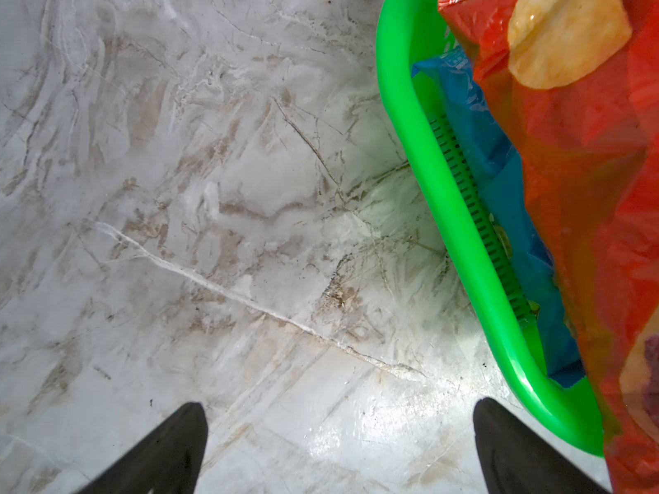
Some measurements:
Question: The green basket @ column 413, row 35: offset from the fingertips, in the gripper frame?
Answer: 1.6 in to the right, 4.7 in up, 4.8 in forward

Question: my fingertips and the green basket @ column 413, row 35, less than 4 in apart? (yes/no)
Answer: no

